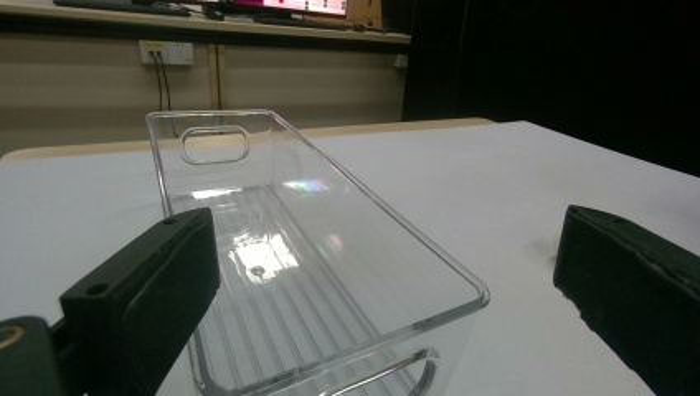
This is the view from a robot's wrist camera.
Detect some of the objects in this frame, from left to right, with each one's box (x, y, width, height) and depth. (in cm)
white power outlet: [139, 40, 54, 26], 128.3 cm
clear plastic bin: [147, 111, 342, 285], 22.3 cm
black keyboard: [253, 15, 97, 15], 143.8 cm

